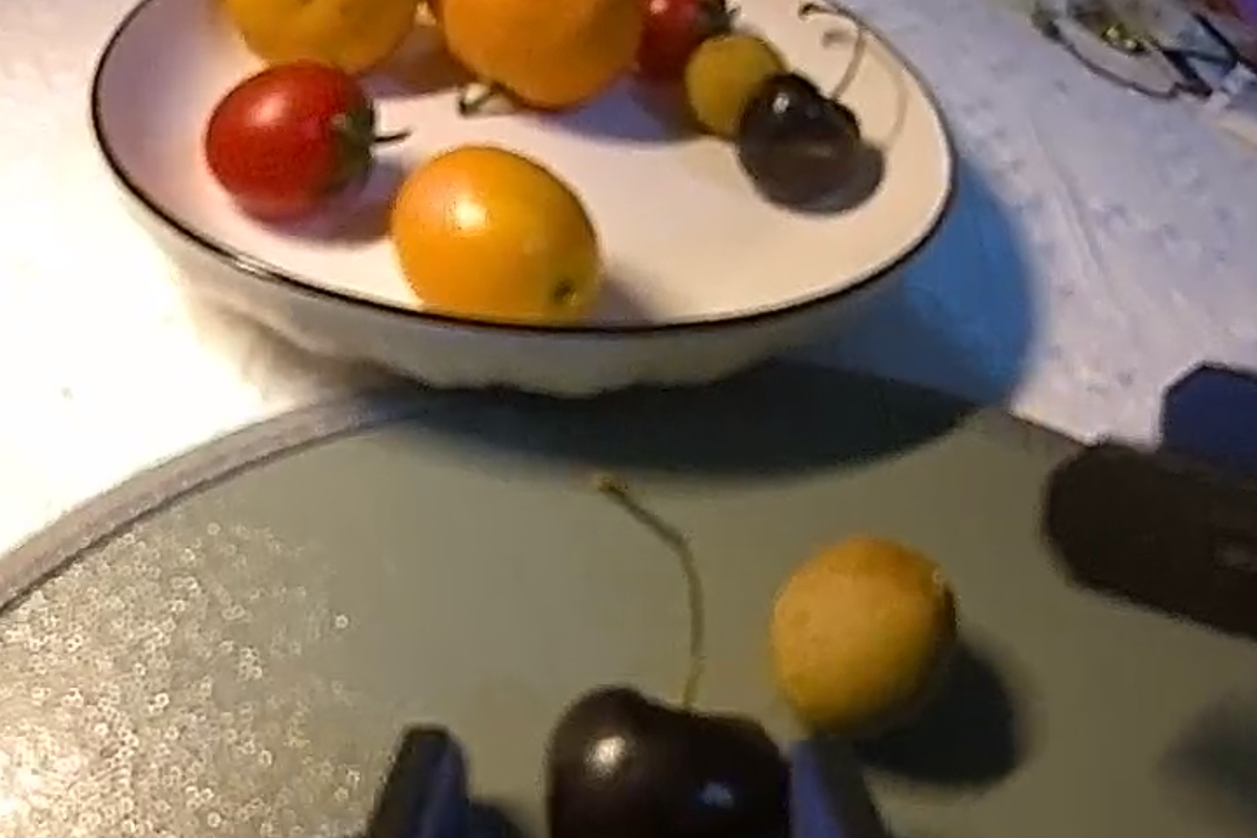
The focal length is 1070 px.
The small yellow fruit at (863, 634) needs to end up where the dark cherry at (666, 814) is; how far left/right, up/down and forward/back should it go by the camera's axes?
1.0 inches left; 0.7 inches down; 0.7 inches back
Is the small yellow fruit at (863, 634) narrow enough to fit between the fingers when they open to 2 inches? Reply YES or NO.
YES
